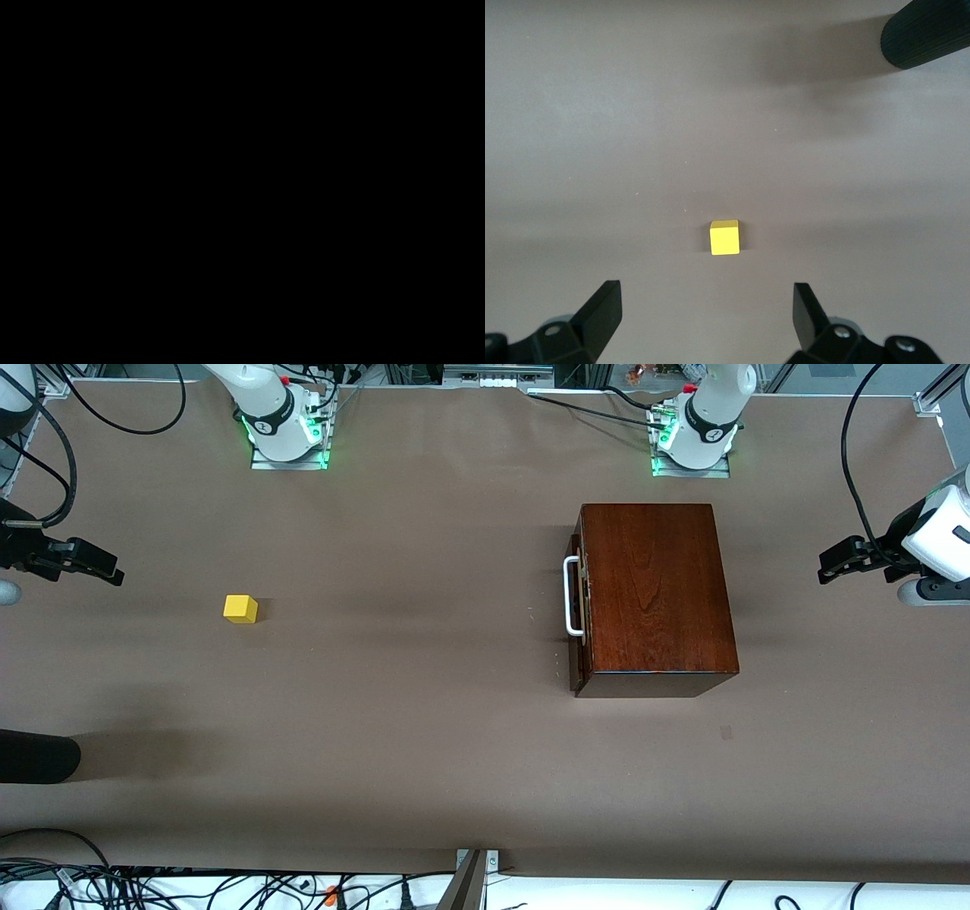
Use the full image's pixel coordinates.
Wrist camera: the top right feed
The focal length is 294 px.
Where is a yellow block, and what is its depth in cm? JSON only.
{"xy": [724, 237], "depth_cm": 50.3}
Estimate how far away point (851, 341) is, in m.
0.099
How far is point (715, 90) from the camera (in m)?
0.516
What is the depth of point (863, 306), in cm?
57.6
